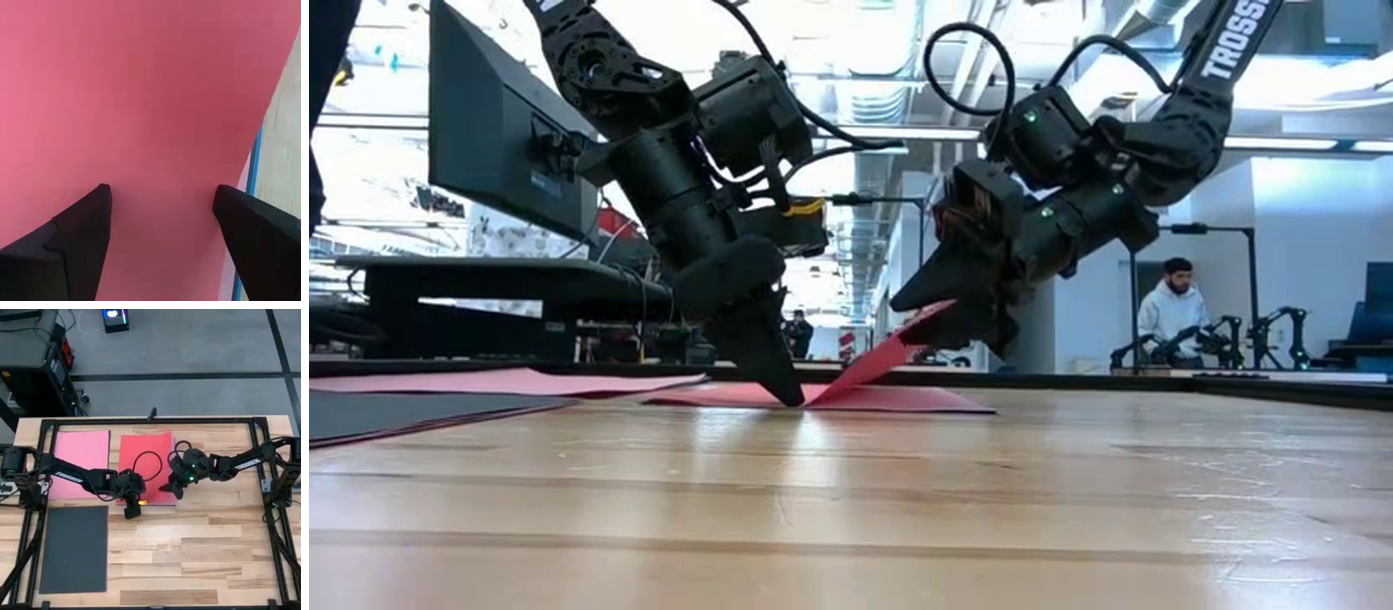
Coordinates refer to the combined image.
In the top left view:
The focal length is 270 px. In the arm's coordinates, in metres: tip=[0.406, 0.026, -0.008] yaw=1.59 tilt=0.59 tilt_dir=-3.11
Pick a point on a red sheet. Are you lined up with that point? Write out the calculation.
Red sheet: at (82, 92)
Going straight down, the gripper lands at: (167, 200)
Gap right in the image ≈ -0.034 m
Gap up in the image ≈ 0.043 m
Image right, in the arm's axes = (cos(yaw), sin(yaw)) = (cos(1.59), sin(1.59)) = (-0.019, 1.000)
Image up, in the arm's axes = (-sin(yaw), cos(yaw)) = (-1.000, -0.019)
Move = gap right · image right + gap up · image up = -0.034 · (-0.019, 1.000) + 0.043 · (-1.000, -0.019) = (-0.042, -0.035) m
Target = tip + move = (0.406, 0.026) + (-0.042, -0.035) = (0.364, -0.009) m
Distance to move = √((-0.042)² + (-0.035)²) = 0.055 m
Lined up (within 0.02 m)? 0.055 ≥ 0.02, so no
